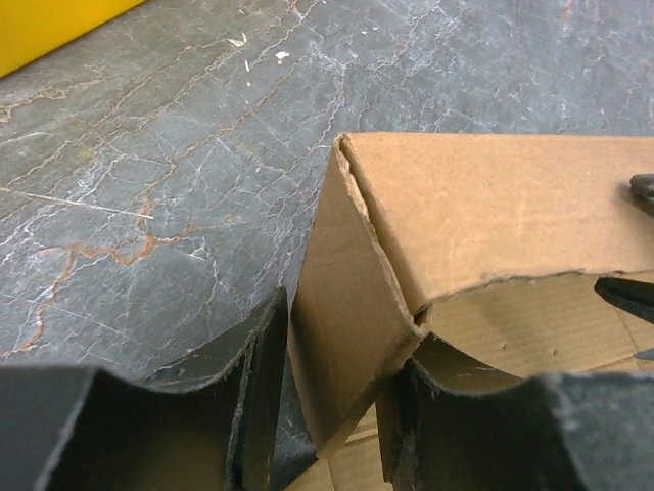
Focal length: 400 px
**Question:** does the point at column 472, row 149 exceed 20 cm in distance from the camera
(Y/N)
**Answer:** N.

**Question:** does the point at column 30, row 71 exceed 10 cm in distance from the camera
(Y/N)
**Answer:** Y.

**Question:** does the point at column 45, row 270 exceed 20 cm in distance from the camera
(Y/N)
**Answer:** N.

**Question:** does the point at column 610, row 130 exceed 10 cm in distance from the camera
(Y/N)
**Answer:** Y.

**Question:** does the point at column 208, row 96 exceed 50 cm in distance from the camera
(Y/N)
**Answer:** N.

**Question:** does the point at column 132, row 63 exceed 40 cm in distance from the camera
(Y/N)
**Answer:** N.

